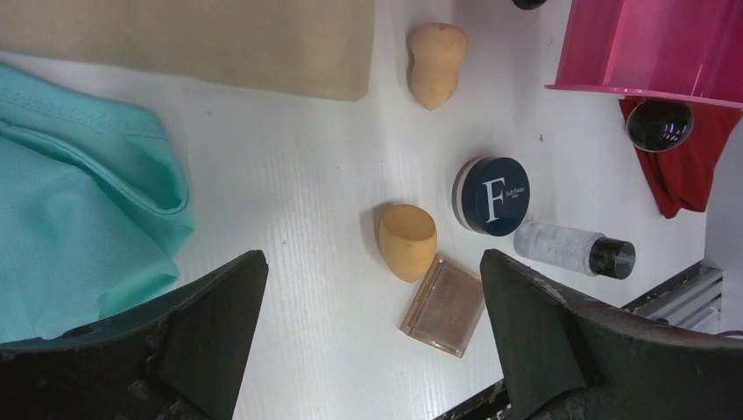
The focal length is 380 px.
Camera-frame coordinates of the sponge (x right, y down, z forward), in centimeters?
2.0, 1.9, 24.4
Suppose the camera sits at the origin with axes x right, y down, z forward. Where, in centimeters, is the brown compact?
5.4, 7.5, 30.3
